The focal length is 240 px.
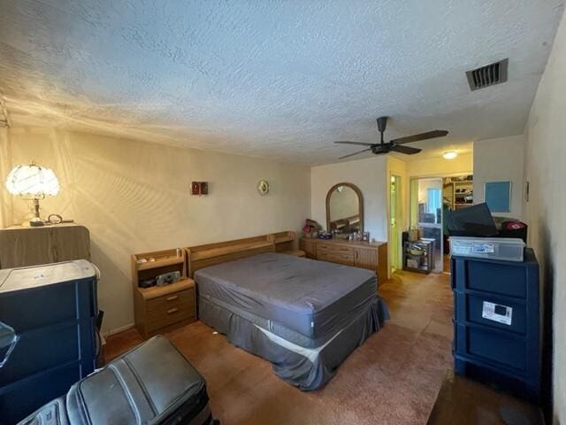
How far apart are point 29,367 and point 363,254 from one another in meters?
4.32

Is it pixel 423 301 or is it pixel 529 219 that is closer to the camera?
pixel 529 219

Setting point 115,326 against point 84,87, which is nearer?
point 84,87

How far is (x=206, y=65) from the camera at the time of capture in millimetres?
1541

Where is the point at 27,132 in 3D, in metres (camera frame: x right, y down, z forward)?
(-2.69, -0.84, 2.53)

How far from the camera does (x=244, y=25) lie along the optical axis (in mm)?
1191

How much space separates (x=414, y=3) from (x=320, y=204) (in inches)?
187

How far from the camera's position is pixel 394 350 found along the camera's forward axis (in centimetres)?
260

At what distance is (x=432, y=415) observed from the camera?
3.76 ft

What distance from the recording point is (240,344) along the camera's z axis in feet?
8.80

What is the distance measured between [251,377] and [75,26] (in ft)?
9.09

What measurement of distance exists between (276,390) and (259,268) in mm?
1624

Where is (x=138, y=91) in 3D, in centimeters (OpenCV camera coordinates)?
(-112, -94, 186)

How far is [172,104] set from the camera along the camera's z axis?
213 cm

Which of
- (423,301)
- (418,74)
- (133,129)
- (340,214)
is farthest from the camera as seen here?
(340,214)

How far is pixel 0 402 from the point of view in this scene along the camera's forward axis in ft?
3.30

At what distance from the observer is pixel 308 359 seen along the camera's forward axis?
2.14 m

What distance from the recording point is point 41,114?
7.41ft

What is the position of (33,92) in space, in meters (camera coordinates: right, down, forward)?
(-1.91, -0.92, 1.83)

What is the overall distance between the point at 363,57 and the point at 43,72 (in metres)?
2.06

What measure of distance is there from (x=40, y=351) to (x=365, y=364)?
2.47 m

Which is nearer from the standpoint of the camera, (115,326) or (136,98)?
(136,98)

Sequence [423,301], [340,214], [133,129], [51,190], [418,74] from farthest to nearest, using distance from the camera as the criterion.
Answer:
1. [340,214]
2. [423,301]
3. [133,129]
4. [51,190]
5. [418,74]
